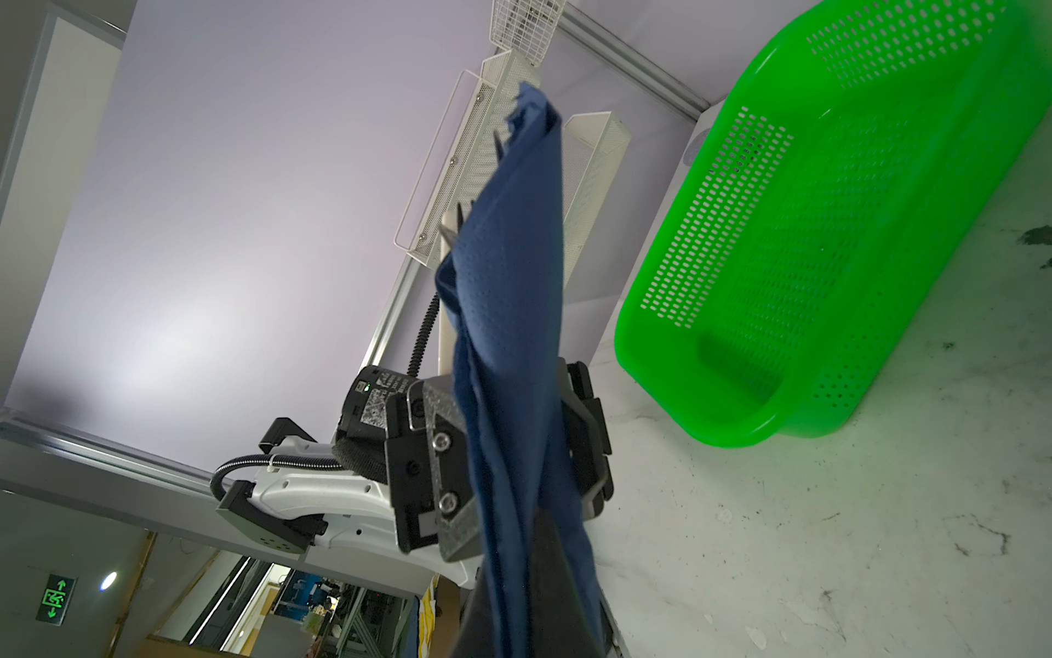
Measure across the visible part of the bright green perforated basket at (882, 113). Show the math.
True size: about 26.2 cm
Opposite edges: (712, 129), (938, 274)
Size in the image = sqrt((938 - 712)^2 + (274 - 129)^2) = 269 px
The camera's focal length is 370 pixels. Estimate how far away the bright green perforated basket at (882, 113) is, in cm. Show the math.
Distance from the camera = focal length * true size / size in the image = 370 * 26.2 / 269 = 36.0 cm
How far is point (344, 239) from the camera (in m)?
0.679
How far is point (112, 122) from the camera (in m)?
0.601
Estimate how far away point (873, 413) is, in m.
0.268
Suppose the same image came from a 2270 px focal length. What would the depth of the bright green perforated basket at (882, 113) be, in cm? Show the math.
Distance from the camera = focal length * true size / size in the image = 2270 * 26.2 / 269 = 221.1 cm
